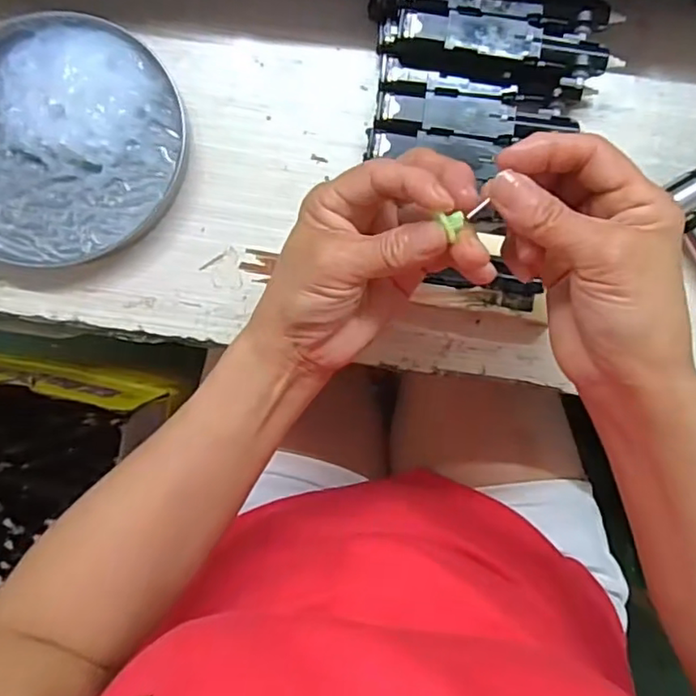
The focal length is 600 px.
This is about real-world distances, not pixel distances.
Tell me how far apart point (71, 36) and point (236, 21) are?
0.096m

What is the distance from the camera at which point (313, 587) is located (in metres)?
0.336

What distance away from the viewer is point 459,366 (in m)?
0.353

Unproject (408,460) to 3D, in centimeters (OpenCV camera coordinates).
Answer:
(5.3, 8.9, 51.0)

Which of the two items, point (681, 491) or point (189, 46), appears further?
point (189, 46)

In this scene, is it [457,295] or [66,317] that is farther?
[66,317]

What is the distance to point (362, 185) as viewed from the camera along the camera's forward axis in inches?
9.88

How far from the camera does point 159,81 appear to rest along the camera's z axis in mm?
353

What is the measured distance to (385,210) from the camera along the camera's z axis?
273 millimetres

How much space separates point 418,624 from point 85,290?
0.844 ft

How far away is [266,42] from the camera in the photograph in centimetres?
36.0

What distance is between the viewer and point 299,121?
356mm

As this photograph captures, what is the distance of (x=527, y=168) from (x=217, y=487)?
0.667 ft

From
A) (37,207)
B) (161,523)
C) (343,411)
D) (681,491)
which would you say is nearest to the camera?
(681,491)

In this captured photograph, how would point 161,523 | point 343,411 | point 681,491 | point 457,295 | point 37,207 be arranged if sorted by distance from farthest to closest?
point 343,411 → point 37,207 → point 457,295 → point 161,523 → point 681,491

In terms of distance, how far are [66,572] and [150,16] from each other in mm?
314

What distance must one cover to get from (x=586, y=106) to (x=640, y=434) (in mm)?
215

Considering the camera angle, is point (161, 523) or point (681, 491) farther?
point (161, 523)

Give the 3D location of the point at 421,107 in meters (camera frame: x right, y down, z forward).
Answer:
(0.044, -0.141, 0.332)

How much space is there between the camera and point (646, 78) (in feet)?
1.120

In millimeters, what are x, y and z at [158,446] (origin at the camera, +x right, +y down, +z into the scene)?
(-89, 45, 309)

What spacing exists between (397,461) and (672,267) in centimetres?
32.9

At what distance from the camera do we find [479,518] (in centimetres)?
41.6
